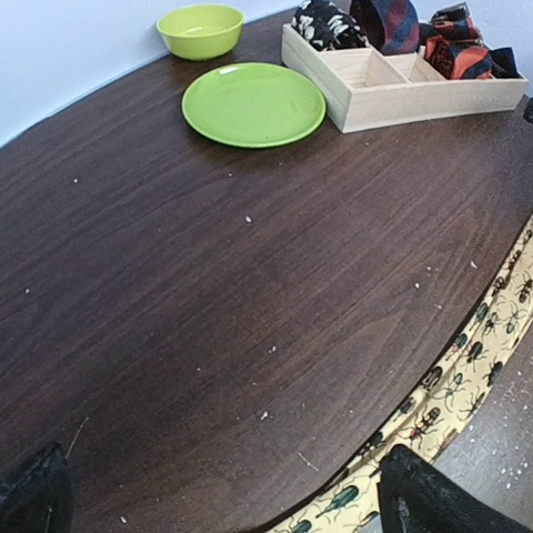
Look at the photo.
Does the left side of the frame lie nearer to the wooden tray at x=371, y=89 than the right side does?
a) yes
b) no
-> b
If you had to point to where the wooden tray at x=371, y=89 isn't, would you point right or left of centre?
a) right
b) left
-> b
